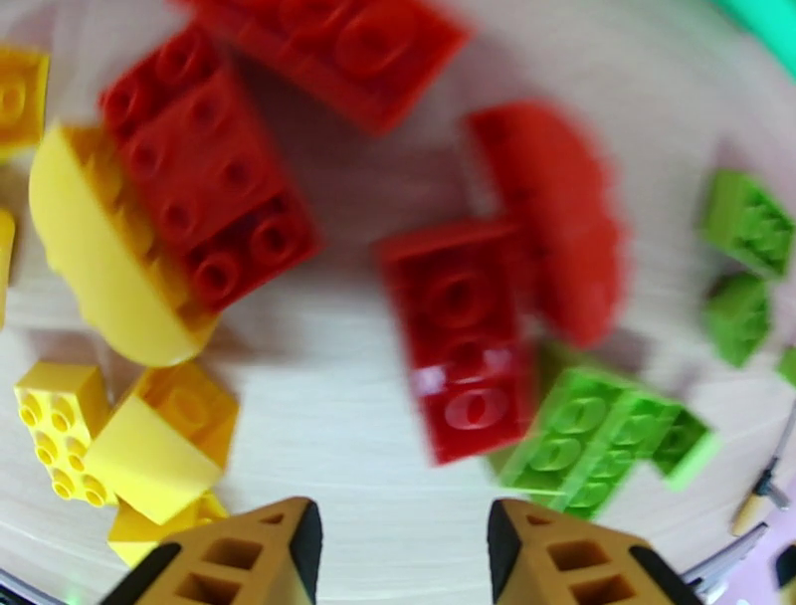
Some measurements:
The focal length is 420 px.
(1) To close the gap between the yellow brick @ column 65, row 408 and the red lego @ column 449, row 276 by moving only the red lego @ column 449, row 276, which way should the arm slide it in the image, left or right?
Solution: left
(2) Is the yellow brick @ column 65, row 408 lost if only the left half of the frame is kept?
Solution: no
